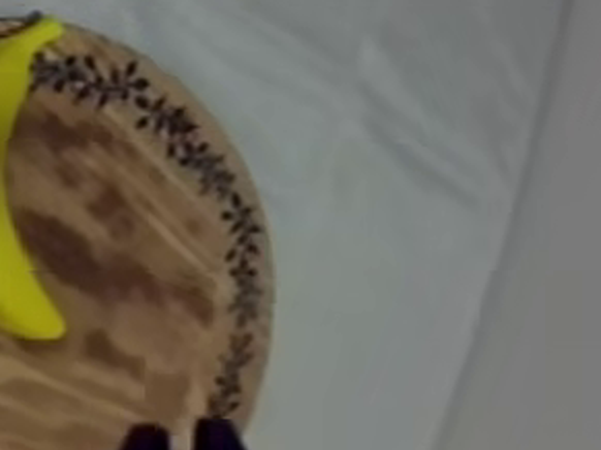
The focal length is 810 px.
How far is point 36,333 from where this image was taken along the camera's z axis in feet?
1.130

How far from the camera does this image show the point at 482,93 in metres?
0.566

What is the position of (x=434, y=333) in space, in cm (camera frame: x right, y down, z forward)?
(9.7, 7.7, 56.8)

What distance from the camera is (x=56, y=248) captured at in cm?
36.8

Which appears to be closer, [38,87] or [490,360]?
[38,87]

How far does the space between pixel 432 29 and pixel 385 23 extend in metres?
0.046

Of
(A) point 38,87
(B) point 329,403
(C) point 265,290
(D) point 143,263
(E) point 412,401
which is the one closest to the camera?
(A) point 38,87

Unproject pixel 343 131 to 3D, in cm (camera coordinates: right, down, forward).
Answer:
(2.6, -5.6, 48.0)

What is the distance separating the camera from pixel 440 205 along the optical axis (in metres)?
0.551

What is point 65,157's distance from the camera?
363 mm

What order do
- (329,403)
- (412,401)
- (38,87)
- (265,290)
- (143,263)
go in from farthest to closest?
1. (412,401)
2. (329,403)
3. (265,290)
4. (143,263)
5. (38,87)

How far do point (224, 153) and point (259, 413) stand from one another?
159 mm

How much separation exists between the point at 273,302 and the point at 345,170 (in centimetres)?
9.6

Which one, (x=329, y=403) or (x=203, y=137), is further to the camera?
(x=329, y=403)

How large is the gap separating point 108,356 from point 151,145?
108 mm

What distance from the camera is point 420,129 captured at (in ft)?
1.725

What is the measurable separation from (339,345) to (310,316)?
0.116ft

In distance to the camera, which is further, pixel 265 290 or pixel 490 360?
pixel 490 360

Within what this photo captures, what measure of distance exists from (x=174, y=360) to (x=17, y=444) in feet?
0.313

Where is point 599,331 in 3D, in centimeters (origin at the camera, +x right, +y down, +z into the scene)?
(22.2, 7.5, 56.0)

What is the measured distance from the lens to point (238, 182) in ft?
1.384

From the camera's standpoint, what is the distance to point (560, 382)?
1.854 ft

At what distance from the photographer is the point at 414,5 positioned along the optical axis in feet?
1.666
